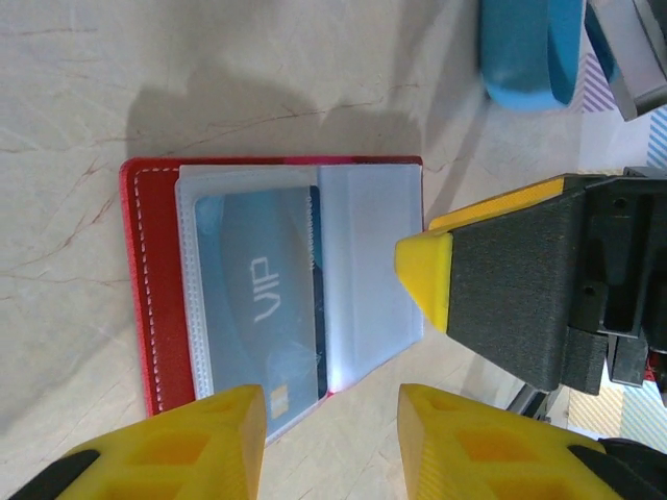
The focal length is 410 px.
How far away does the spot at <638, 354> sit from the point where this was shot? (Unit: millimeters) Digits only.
127
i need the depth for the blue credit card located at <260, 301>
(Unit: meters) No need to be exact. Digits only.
0.14
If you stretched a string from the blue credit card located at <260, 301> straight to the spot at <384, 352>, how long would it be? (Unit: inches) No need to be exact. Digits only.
3
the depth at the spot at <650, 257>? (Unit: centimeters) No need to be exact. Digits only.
11
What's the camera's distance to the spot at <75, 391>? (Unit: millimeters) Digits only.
104
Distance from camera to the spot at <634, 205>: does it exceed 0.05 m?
Yes
